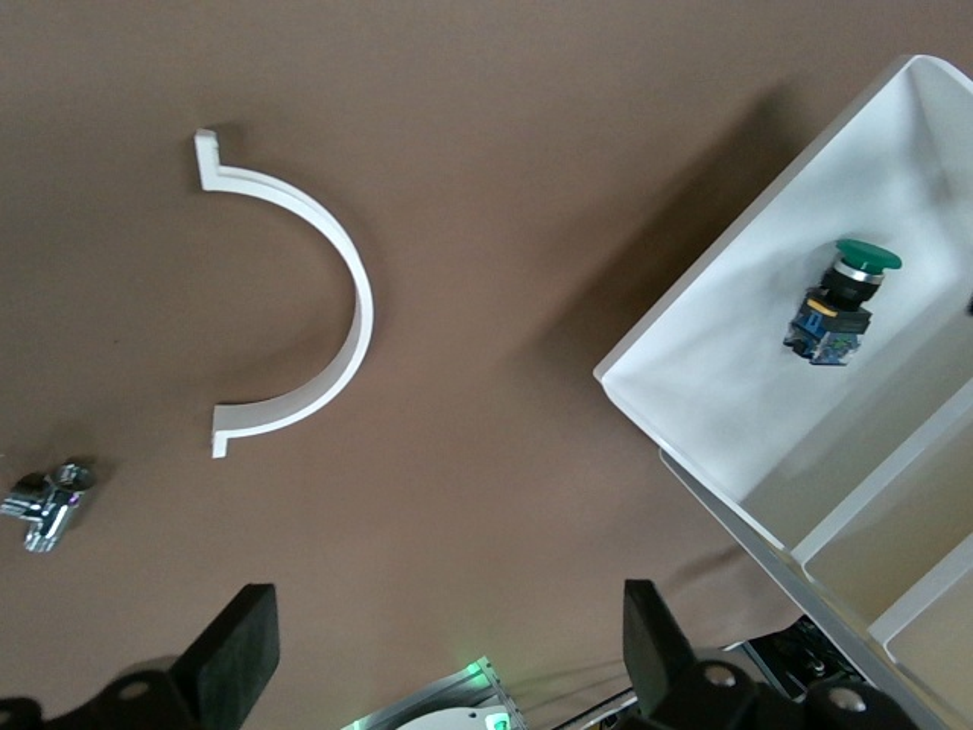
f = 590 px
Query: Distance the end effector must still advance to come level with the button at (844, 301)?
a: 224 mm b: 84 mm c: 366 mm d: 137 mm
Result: a
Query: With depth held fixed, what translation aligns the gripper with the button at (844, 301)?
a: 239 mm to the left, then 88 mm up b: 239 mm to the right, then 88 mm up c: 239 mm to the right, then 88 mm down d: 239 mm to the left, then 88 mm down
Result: b
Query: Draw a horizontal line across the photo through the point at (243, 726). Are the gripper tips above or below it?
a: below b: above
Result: b
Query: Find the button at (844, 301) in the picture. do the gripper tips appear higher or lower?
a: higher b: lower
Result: b
